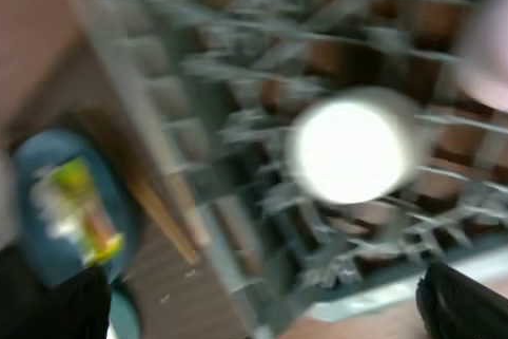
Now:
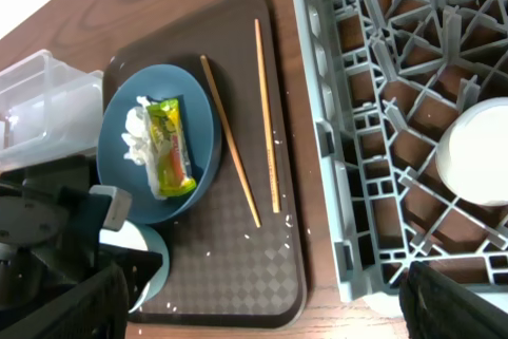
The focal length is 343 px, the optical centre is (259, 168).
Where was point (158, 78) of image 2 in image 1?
[47, 146]
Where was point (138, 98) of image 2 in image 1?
[37, 172]
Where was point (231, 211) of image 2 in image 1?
[164, 255]
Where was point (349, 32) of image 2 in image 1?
[201, 35]
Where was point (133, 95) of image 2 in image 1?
[30, 171]
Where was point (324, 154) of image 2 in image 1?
[196, 202]
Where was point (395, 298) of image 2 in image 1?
[332, 304]
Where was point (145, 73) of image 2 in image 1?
[32, 144]
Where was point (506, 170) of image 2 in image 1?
[363, 176]
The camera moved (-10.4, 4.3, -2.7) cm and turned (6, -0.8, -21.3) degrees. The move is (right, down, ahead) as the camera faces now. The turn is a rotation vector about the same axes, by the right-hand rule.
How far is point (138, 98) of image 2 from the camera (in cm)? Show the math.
In image 1: (37, 172)
Lens distortion: small
With the camera's turn undone = (37, 172) rotated by (-6, 0.8, 21.3) degrees = (52, 128)
Shift in x = 52 - 138 = -86 px
Pixels from centre = 52 - 259 = -207 px
Depth = (focal length × move right - pixels from centre × move ahead) / shift = (343 × (-10.4) - (-207) × (-2.7)) / (-86) = (-3567.2 - 558.9) / (-86) = -4126.1 / (-86) = 48.0 cm
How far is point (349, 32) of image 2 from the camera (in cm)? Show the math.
In image 1: (201, 35)
Lens distortion: small
With the camera's turn undone = (201, 35) rotated by (-6, 0.8, 21.3) degrees = (252, 64)
Shift in x = 252 - 349 = -97 px
Pixels from centre = 252 - 259 = -7 px
Depth = (focal length × move right - pixels from centre × move ahead) / shift = (343 × (-10.4) - (-7) × (-2.7)) / (-97) = (-3567.2 - 18.9) / (-97) = -3586.1 / (-97) = 37.0 cm
